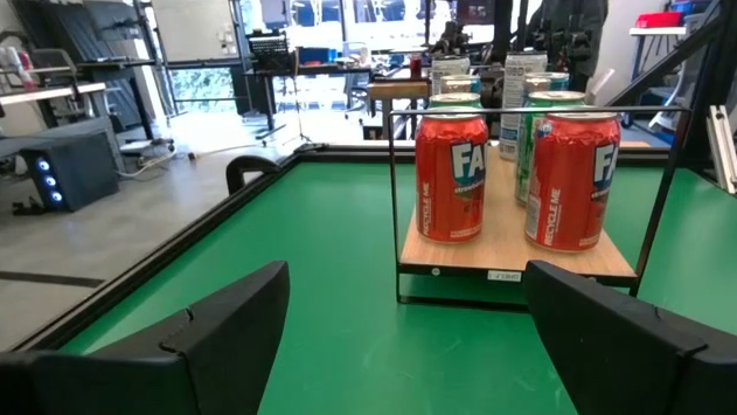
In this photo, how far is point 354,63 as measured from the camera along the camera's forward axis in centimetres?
351.0

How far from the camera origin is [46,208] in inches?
104.92

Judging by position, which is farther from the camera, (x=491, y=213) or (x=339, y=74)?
(x=339, y=74)

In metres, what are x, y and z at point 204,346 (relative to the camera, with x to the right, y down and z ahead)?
(-0.027, 0.023, 0.063)

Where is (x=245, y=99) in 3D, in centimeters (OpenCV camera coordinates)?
(-131.7, -115.3, 407.6)

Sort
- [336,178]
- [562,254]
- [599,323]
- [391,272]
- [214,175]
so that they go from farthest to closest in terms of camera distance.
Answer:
[214,175], [336,178], [391,272], [562,254], [599,323]

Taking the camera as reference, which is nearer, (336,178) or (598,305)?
(598,305)

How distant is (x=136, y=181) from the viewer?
322.1cm

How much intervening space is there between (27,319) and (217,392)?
2.090 metres

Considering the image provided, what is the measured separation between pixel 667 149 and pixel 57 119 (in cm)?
395.2

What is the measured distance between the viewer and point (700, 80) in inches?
22.82

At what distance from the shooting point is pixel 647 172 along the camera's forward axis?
66.7 centimetres

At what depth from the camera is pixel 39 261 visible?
2023 millimetres

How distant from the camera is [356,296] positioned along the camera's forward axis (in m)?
0.381

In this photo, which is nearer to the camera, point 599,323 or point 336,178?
point 599,323

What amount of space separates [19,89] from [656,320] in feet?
12.281

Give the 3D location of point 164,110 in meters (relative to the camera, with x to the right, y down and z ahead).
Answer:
(-2.166, -1.027, 4.014)

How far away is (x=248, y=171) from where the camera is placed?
0.704m

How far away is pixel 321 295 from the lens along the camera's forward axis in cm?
38.5

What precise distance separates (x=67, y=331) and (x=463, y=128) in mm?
392

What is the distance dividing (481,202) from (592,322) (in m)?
0.296

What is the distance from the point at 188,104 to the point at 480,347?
4596 mm

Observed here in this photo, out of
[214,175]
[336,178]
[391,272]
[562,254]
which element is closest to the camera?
[562,254]
